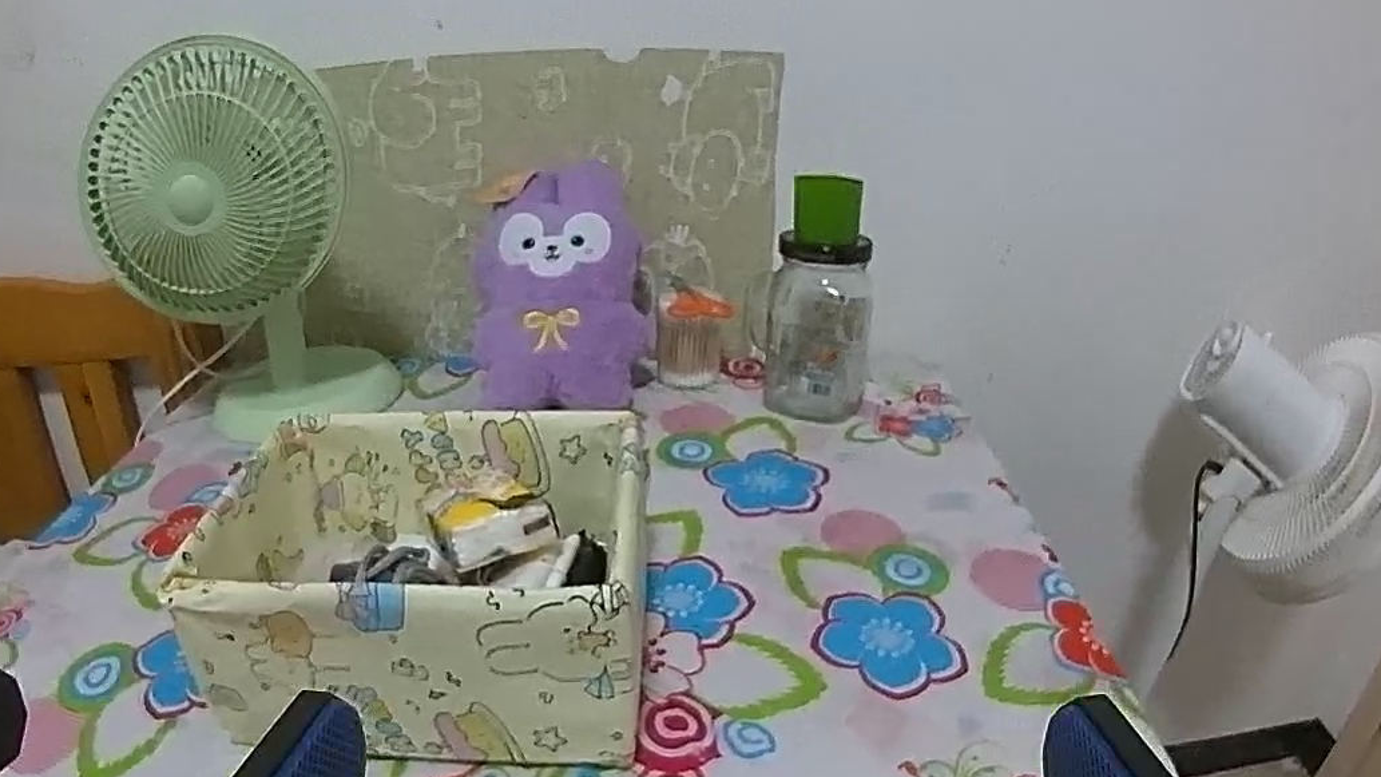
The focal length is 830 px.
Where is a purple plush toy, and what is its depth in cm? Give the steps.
Pixel: (559, 293)
Edge pixels: (475, 287), (637, 284)
Apparent size = √((637 − 475)² + (287 − 284)²) = 162 px
True size ≈ 13.5 cm
Distance from the camera = focal length × true size ÷ apparent size = 830 × 13.5 ÷ 162 = 69.2 cm
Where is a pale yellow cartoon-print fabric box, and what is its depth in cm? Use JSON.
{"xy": [429, 661], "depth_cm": 30.1}
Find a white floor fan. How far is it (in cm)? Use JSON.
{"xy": [1312, 460], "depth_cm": 62.3}
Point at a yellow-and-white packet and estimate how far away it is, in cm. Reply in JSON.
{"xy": [496, 527], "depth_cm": 35.6}
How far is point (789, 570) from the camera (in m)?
0.474
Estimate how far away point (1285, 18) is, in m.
0.610
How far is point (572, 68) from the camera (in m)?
0.659
